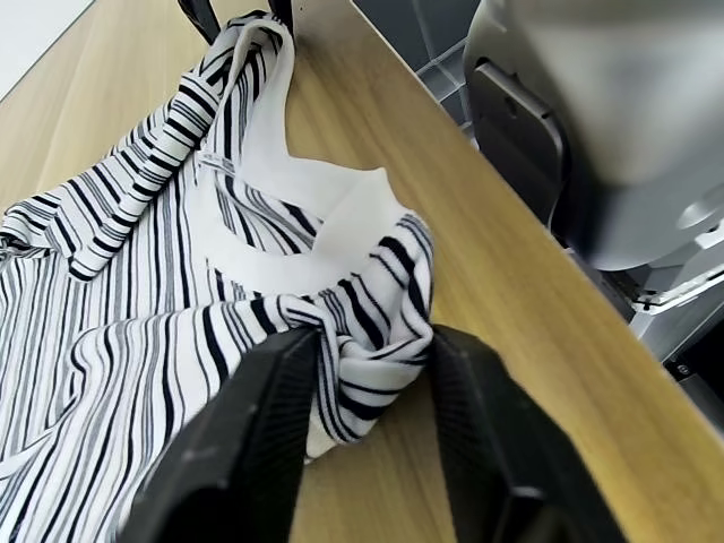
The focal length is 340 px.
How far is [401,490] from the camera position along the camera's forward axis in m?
0.083

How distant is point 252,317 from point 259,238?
0.125 feet

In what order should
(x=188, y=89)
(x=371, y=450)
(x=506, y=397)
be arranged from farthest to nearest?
(x=188, y=89), (x=371, y=450), (x=506, y=397)

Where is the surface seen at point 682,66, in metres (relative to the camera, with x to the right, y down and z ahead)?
(0.078, -0.057, 0.083)

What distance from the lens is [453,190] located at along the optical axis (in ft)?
0.346

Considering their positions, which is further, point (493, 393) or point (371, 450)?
point (371, 450)

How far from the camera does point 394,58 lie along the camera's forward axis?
15.1cm

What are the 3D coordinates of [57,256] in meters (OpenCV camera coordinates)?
(-0.183, -0.023, 0.202)

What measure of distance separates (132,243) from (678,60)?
8.95 inches

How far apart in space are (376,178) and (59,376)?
0.162m

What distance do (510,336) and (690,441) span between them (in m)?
0.038

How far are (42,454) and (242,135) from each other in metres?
0.159

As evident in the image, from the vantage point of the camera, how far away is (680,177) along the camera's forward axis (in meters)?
0.105

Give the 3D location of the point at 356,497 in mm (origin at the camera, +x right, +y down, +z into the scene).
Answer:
(-2, 51, 86)

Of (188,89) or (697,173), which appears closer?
(697,173)

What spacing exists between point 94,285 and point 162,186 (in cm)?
6.4

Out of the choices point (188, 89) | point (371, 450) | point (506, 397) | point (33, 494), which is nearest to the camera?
point (506, 397)

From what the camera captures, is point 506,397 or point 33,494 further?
point 33,494

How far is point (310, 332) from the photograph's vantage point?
8.9 cm

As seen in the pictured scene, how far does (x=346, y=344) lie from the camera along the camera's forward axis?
9.3 centimetres

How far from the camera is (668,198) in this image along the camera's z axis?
115 millimetres

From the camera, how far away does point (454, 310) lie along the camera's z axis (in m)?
0.090

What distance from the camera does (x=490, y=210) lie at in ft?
0.325
